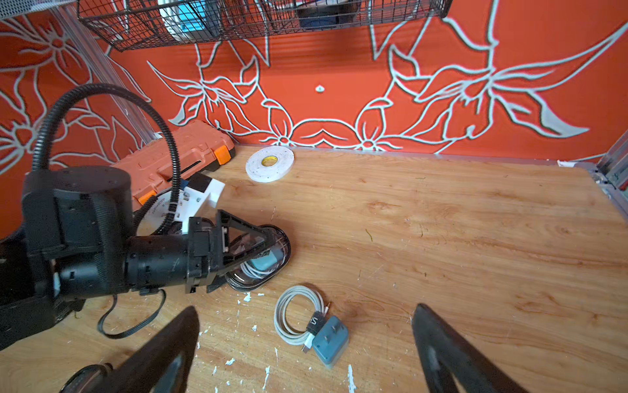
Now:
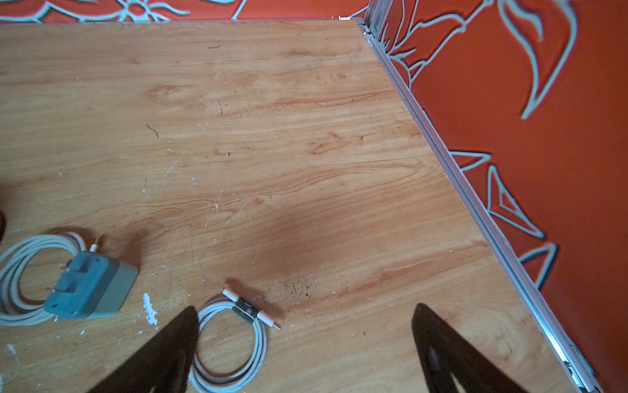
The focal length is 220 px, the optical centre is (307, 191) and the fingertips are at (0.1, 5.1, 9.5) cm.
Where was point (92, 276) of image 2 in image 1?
[338, 338]
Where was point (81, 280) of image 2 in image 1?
[333, 337]
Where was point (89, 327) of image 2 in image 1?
[313, 367]
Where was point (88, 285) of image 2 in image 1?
[335, 343]
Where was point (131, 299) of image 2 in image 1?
[340, 363]
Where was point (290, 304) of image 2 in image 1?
out of view
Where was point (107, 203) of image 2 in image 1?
[335, 278]
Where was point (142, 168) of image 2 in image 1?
[358, 261]
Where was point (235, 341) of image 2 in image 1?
out of view
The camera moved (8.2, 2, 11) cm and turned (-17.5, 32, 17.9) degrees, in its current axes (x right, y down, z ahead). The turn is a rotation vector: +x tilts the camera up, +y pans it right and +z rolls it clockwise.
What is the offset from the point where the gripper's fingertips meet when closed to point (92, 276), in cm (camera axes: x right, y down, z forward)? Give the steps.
Match in image 1: (338, 338)
Lens distortion: small
Without the rotation = (338, 338) rotated by (17.5, -32, -17.9) degrees = (246, 262)
Disparity in x = 246 - 92 = 154 px
Pixels from centre = 246 - 307 = -61 px
Depth = (focal length × move right - pixels from centre × move ahead) / disparity = (220 × 8.2 - (-61) × 11) / 154 = (1804 - (-671)) / 154 = 2475 / 154 = 16.1 cm
Right of the camera ≈ -15.8 cm
Down from the camera ≈ 5.8 cm
From the fingertips = (right, down, depth) - fingertips = (-15.8, 5.8, 16.1) - (0.1, 5.1, 9.5) = (-15.9, 0.7, 6.6) cm
Would closing now pinch that exact spot? no
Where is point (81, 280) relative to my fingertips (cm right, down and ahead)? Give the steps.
Match in image 1: (333, 337)
Lens distortion: small
Without the rotation = (333, 337) rotated by (17.5, -32, -17.9) degrees = (242, 263)
Disparity in x = 242 - 81 = 161 px
Pixels from centre = 242 - 307 = -65 px
Depth = (focal length × move right - pixels from centre × move ahead) / disparity = (220 × 8.2 - (-65) × 11) / 161 = (1804 - (-715)) / 161 = 2519 / 161 = 15.6 cm
Right of the camera ≈ -16.0 cm
Down from the camera ≈ 5.9 cm
From the fingertips = (right, down, depth) - fingertips = (-16.0, 5.9, 15.6) - (0.1, 5.1, 9.5) = (-16.1, 0.8, 6.1) cm
Would closing now pinch that exact spot? no
